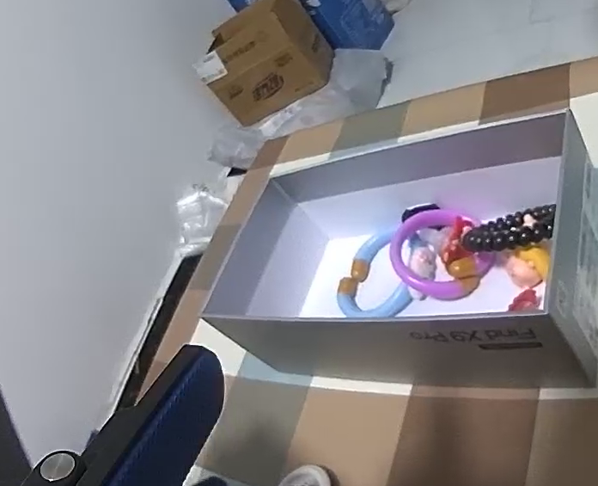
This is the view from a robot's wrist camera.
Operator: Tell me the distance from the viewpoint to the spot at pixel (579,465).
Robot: about 16.3 cm
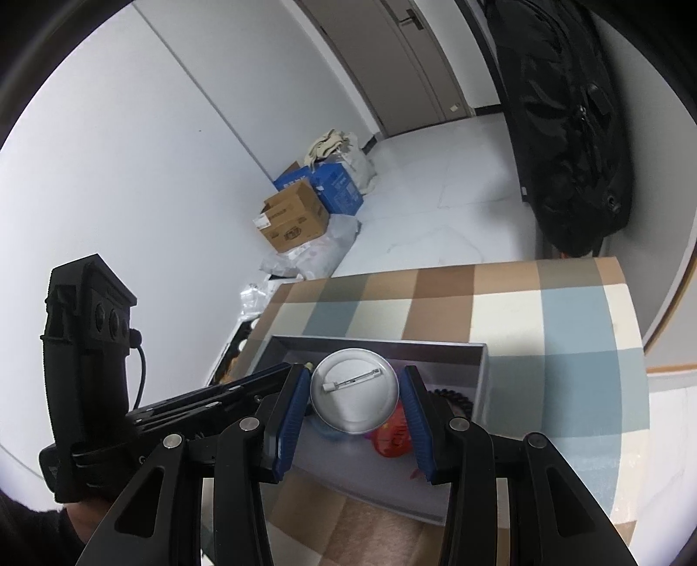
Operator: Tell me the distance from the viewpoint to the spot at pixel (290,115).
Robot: about 131.9 cm
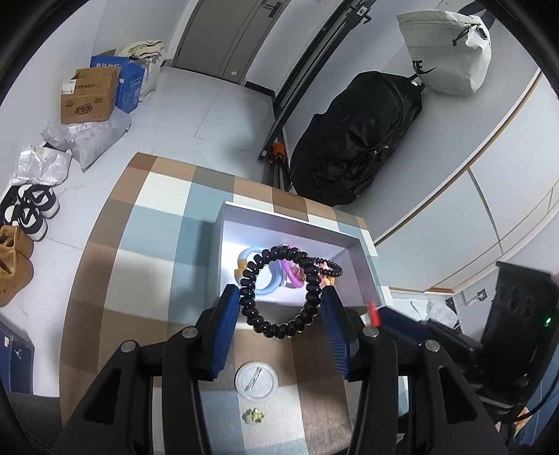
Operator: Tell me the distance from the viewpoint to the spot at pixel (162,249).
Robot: about 20.0 cm
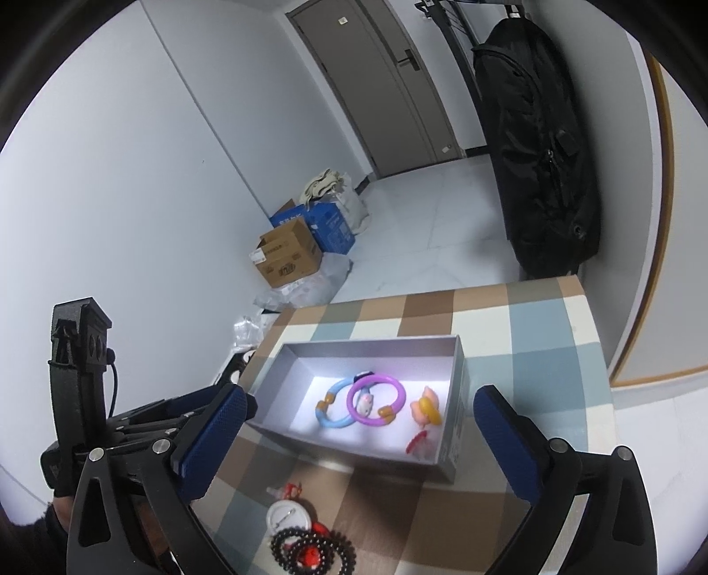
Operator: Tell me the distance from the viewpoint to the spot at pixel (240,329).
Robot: about 108.5 cm
